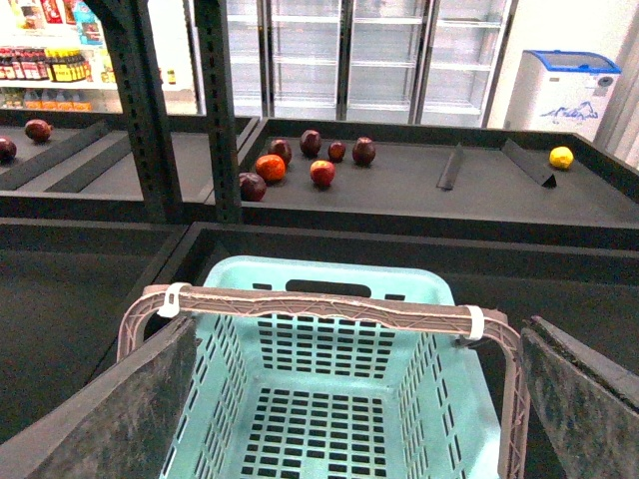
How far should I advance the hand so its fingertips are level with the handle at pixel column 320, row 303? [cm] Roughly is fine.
14 cm
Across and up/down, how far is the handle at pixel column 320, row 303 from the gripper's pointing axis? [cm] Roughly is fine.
left by 1 cm, then down by 10 cm
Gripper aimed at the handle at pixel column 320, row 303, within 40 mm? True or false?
false
